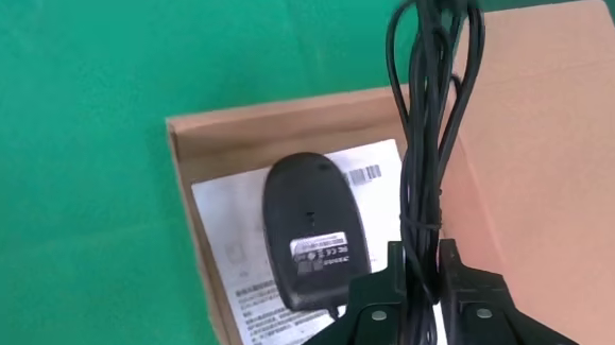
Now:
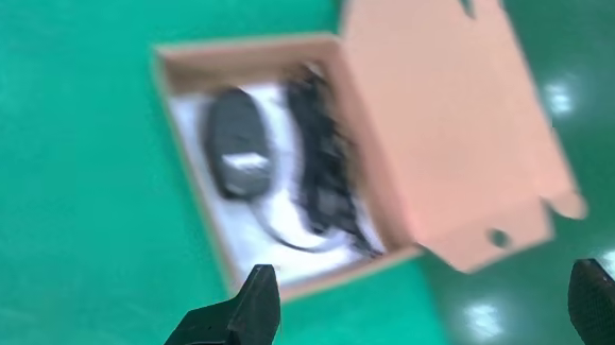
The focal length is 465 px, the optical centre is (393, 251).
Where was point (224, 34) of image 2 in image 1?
[274, 76]
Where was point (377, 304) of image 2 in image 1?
out of view
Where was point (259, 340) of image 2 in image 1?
on the gripper
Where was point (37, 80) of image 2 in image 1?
out of view
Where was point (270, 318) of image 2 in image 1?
on the gripper
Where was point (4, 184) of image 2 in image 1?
out of view
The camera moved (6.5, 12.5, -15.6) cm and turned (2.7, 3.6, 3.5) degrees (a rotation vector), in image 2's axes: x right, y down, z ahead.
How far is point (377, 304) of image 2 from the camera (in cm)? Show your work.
Match in image 1: out of view, so can't triangulate
Depth ~ 49.2 cm
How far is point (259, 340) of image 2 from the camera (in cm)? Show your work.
Match in image 1: it moves with the camera, so can't triangulate
Depth ~ 12.6 cm
